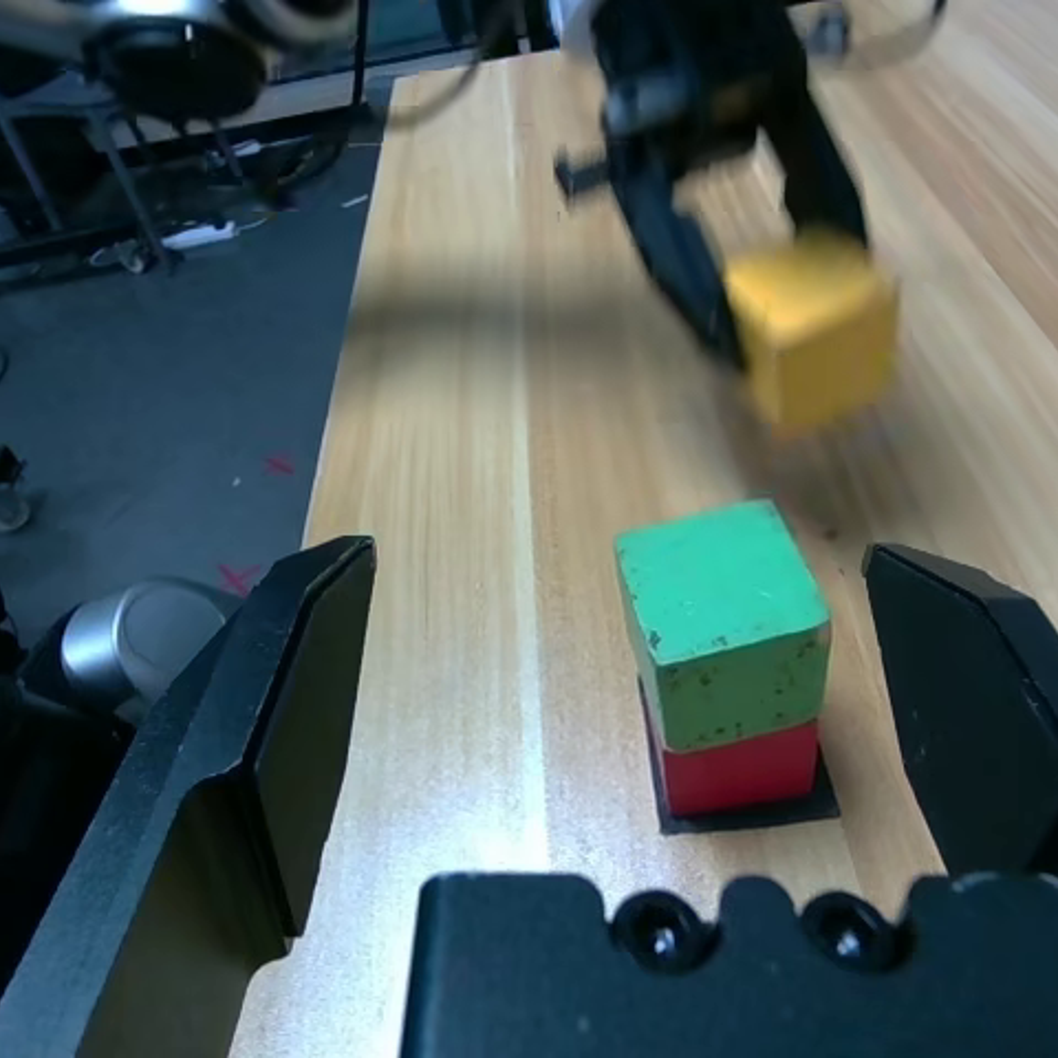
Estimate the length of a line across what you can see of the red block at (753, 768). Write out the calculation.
True size: about 4.2 cm
Edges: (659, 782), (817, 759)
Apparent size = sqrt((817 - 659)^2 + (782 - 759)^2) = 160 px
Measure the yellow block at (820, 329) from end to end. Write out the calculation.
True size: about 5.7 cm
Edges: (798, 238), (842, 414)
Apparent size = sqrt((842 - 798)^2 + (414 - 238)^2) = 181 px
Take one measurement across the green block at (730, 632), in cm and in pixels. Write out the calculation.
True size: about 5.6 cm
Edges: (701, 513), (757, 736)
Apparent size = sqrt((757 - 701)^2 + (736 - 513)^2) = 230 px
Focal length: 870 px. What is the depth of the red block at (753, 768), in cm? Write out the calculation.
Distance = focal length * true size / apparent size = 870 * 4.2 / 160 = 22.8 cm
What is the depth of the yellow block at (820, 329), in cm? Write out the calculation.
Distance = focal length * true size / apparent size = 870 * 5.7 / 181 = 27.4 cm
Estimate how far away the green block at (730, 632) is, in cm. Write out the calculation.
Distance = focal length * true size / apparent size = 870 * 5.6 / 230 = 21.2 cm
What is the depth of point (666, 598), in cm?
19.9
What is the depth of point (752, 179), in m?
0.492
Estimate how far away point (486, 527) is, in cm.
33.7
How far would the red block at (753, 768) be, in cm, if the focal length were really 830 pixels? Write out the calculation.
Distance = focal length * true size / apparent size = 830 * 4.2 / 160 = 21.8 cm
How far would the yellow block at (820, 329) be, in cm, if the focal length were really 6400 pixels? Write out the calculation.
Distance = focal length * true size / apparent size = 6400 * 5.7 / 181 = 201.5 cm
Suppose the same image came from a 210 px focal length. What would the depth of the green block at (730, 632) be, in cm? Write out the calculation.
Distance = focal length * true size / apparent size = 210 * 5.6 / 230 = 5.1 cm
